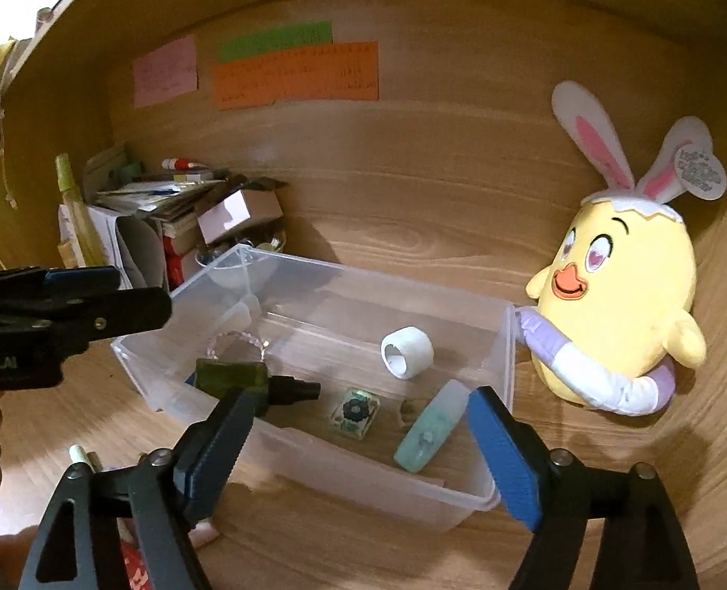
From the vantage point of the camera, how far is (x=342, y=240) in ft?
1.249

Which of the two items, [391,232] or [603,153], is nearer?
[603,153]

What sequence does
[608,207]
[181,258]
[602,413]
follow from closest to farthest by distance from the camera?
[608,207] → [602,413] → [181,258]

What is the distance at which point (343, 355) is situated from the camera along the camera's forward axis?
29.0 centimetres

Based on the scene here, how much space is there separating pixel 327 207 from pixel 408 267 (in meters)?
0.117

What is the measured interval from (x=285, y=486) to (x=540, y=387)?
8.97 inches

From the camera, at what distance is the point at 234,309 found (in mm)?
306

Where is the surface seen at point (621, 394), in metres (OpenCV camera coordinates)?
(0.165, 0.061, 0.150)

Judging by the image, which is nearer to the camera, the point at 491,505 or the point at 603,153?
the point at 491,505

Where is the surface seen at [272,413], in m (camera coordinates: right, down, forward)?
(-0.071, 0.092, 0.234)

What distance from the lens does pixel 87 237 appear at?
289mm

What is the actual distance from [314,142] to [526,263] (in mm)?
266

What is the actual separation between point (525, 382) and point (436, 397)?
0.105 meters

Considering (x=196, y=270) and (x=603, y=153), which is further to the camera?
(x=196, y=270)

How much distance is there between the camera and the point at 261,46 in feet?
0.893

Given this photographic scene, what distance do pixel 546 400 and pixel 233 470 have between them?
0.260 m

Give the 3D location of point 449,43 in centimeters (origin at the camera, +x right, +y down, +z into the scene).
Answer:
(8.1, -23.6, 22.8)

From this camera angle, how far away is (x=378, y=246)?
0.370 meters

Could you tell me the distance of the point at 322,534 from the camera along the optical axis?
0.157 m

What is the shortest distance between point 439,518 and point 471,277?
0.868 ft

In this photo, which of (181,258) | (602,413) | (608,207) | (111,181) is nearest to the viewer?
(608,207)

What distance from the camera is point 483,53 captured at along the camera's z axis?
22.3 cm

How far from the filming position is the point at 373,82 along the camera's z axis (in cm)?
27.2
